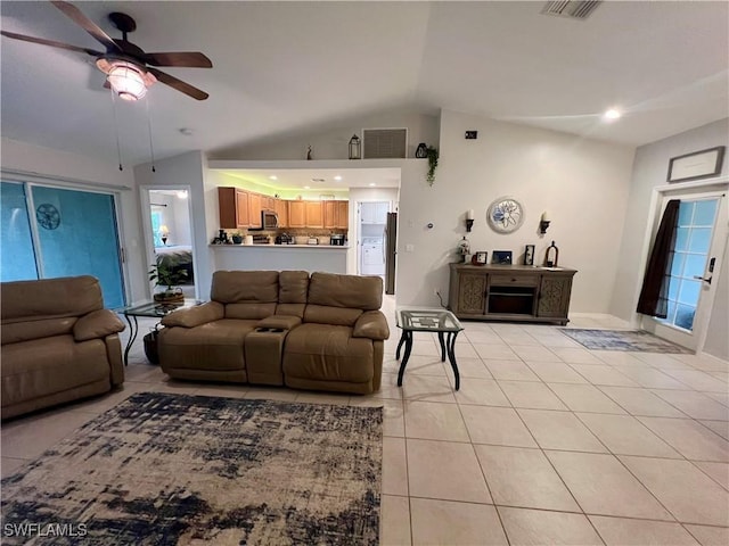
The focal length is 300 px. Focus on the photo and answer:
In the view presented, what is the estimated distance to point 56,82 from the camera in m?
2.76

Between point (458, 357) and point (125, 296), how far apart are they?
541 cm

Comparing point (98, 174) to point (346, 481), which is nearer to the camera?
point (346, 481)

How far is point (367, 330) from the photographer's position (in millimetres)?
2490

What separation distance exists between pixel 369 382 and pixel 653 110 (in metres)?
4.43

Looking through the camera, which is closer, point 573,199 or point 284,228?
point 573,199

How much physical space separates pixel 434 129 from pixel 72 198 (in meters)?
5.57

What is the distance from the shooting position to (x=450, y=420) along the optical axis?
88.4 inches

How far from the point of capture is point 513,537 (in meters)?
1.42

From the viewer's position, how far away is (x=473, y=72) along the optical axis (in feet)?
11.3

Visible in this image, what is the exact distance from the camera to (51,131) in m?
3.46

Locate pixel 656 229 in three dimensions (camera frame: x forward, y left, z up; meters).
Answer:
(4.16, -4.07, 0.61)

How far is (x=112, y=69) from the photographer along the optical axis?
6.69 ft

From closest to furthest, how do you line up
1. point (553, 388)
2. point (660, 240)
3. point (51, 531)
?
point (51, 531) → point (553, 388) → point (660, 240)

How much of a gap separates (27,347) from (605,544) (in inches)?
150

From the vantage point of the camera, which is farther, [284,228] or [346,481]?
[284,228]

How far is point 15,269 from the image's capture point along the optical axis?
3.71 meters

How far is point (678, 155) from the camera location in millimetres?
3762

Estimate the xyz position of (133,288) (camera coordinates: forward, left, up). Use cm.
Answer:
(513, 397, -26)

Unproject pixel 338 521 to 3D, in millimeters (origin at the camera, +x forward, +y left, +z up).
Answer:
(1462, 126, -1220)

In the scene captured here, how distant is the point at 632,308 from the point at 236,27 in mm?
6002

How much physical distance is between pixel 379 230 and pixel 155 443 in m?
7.45

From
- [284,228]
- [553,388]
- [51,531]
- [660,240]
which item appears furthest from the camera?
[284,228]
